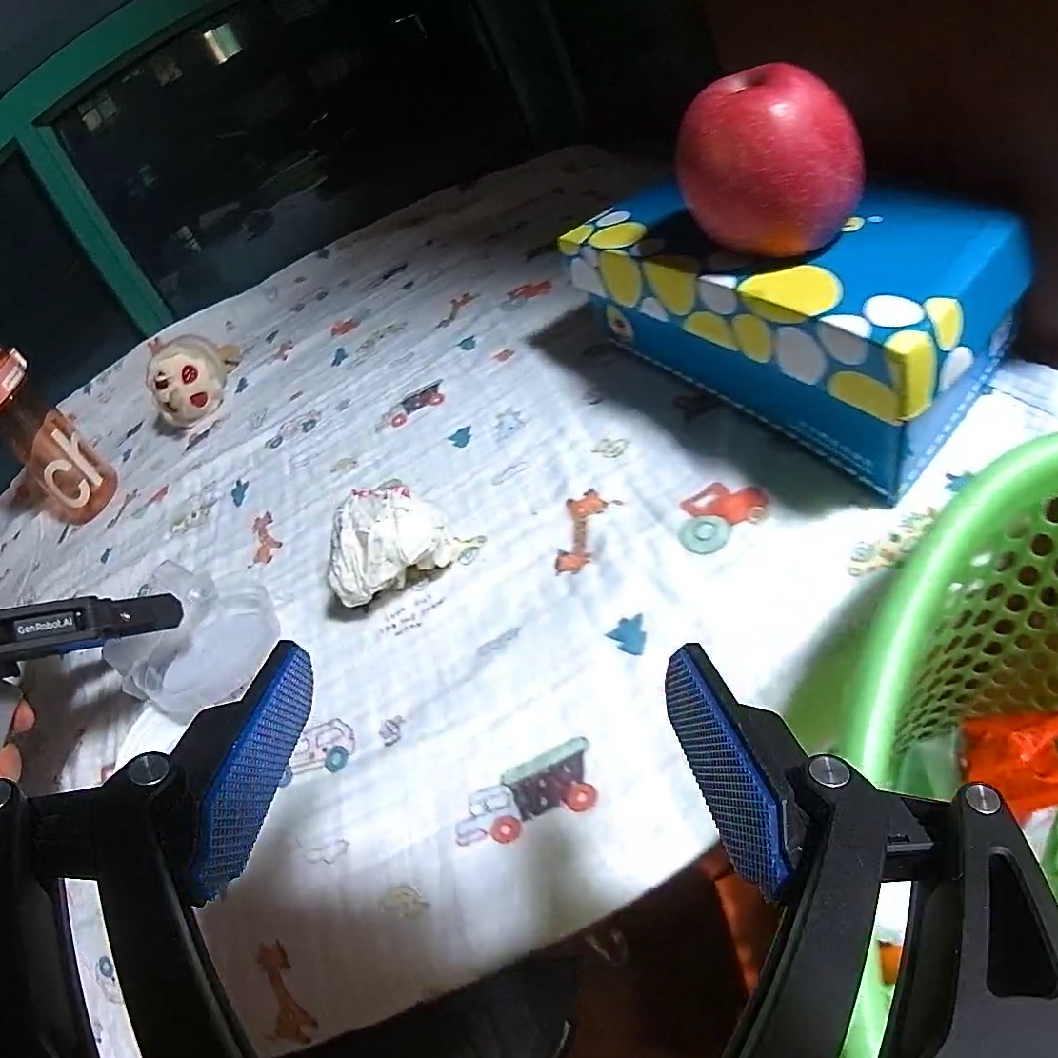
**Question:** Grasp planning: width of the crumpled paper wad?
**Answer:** 5.8 cm.

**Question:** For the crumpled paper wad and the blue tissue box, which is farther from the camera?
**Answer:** The crumpled paper wad.

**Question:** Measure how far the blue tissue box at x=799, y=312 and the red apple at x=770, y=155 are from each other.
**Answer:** 6.3 cm.

